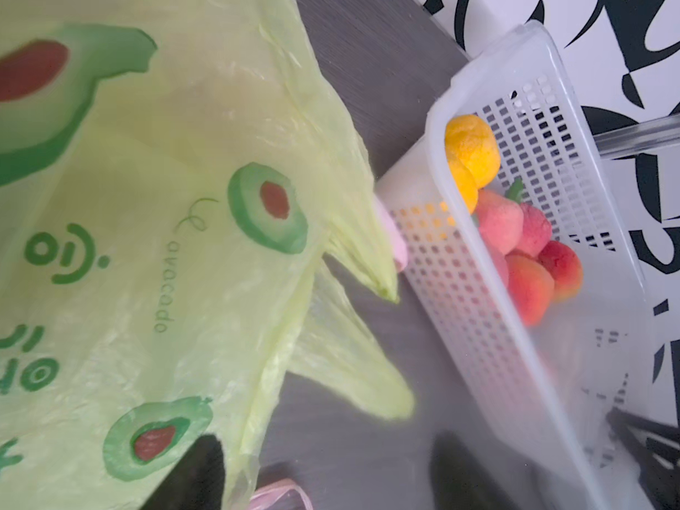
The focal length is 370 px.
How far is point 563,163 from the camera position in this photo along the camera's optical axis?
42.5 cm

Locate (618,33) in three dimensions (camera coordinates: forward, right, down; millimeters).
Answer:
(470, 343, -256)

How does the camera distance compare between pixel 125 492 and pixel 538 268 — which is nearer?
pixel 125 492

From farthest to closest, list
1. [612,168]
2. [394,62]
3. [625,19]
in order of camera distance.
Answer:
1. [612,168]
2. [625,19]
3. [394,62]

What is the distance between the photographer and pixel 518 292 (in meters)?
0.361

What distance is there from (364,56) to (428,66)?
4.35 inches

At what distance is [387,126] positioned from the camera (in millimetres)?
351

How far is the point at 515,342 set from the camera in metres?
0.285

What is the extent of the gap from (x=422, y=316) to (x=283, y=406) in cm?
17.0

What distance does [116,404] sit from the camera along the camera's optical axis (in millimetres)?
149

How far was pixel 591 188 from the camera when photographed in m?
0.428

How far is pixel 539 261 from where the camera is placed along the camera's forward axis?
0.425 m

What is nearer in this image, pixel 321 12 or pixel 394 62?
pixel 321 12

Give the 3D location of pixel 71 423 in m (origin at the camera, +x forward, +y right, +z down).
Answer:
(0.138, -0.103, 0.060)

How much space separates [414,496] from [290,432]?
0.159 meters

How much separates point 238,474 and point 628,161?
0.755m

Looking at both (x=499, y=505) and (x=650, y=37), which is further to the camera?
(x=650, y=37)

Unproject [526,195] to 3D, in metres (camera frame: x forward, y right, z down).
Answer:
(0.460, 0.224, -0.068)

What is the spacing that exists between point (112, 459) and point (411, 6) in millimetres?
441

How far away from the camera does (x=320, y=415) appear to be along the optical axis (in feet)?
0.896

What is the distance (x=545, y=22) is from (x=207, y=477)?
22.16 inches

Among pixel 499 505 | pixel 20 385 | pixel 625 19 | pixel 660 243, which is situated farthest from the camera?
pixel 660 243

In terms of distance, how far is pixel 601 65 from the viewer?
1.708 ft
